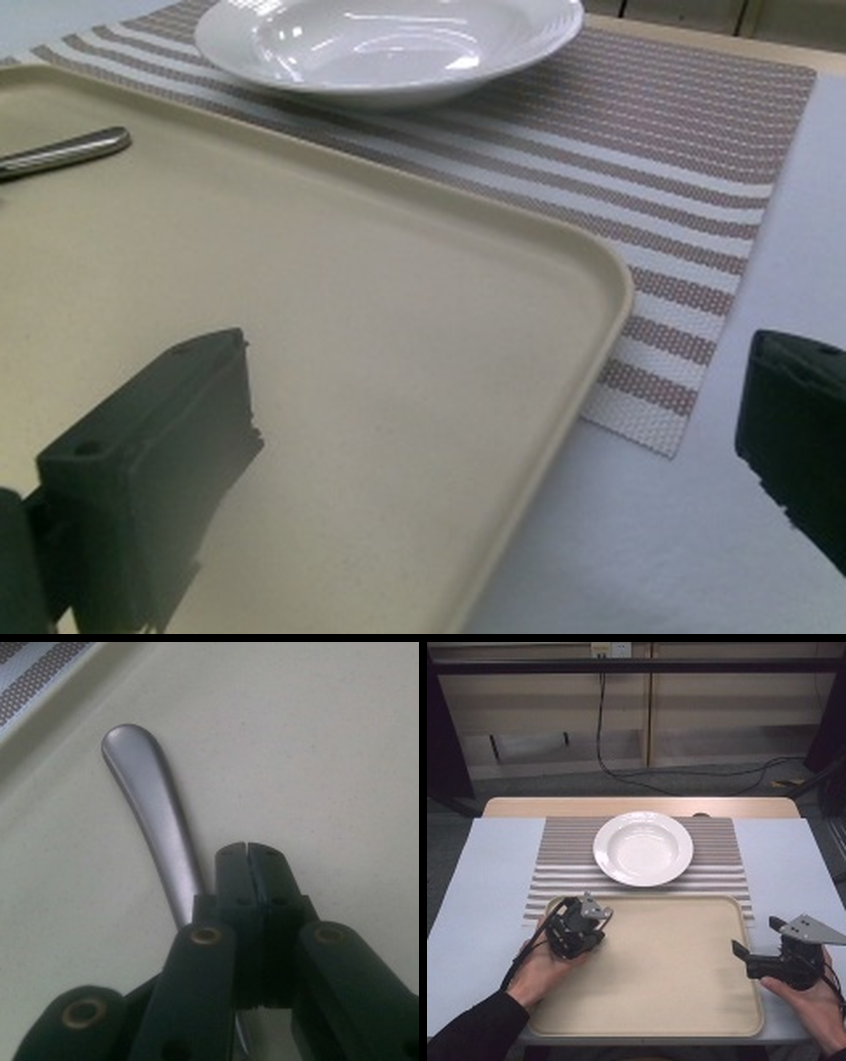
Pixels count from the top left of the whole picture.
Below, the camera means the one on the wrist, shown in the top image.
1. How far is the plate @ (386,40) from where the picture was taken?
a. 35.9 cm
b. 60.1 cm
a
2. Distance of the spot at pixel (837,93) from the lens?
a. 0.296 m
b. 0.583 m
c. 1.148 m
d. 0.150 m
a
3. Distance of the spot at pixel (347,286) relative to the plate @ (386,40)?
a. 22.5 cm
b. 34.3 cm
a
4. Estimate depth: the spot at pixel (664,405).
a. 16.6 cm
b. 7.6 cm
a
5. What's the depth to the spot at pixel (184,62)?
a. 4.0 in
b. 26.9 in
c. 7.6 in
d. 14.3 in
d
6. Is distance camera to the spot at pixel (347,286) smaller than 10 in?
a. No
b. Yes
b
